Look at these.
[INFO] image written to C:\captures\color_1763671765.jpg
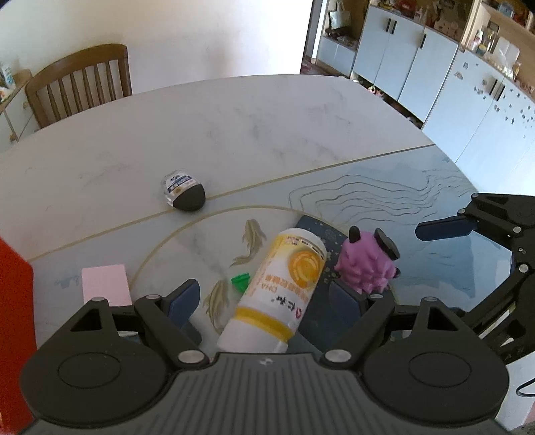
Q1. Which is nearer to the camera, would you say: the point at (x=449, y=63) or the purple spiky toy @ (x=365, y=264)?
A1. the purple spiky toy @ (x=365, y=264)

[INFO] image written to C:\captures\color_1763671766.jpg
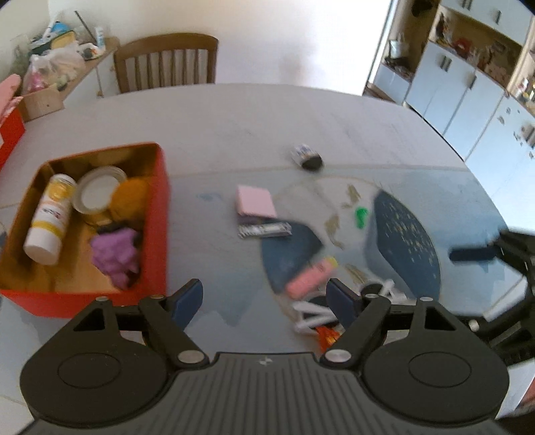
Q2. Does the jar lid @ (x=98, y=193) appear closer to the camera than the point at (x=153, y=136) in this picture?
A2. yep

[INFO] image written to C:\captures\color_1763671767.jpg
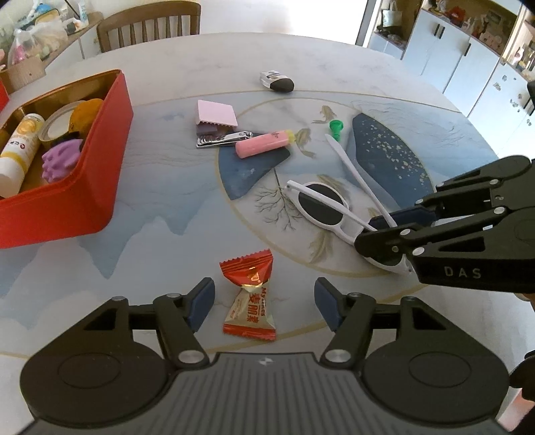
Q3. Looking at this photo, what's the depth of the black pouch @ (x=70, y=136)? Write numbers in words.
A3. six inches

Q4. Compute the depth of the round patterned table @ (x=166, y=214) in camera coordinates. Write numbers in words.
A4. eight inches

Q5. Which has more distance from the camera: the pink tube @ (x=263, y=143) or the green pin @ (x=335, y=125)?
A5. the green pin

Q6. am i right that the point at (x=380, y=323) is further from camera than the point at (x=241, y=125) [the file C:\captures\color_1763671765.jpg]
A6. nope

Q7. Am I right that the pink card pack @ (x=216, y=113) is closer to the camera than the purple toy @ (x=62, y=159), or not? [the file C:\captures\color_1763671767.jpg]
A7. nope

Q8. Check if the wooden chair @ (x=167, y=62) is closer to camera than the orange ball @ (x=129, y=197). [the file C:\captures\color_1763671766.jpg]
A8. nope

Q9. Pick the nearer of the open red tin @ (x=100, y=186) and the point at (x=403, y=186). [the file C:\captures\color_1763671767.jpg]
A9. the open red tin @ (x=100, y=186)

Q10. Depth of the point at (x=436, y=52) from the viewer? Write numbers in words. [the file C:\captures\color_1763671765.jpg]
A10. forty-eight inches

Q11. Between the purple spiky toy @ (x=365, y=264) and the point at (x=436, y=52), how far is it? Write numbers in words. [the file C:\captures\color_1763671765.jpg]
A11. eighty-two inches

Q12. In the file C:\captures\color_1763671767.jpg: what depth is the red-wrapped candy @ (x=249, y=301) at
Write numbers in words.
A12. six inches

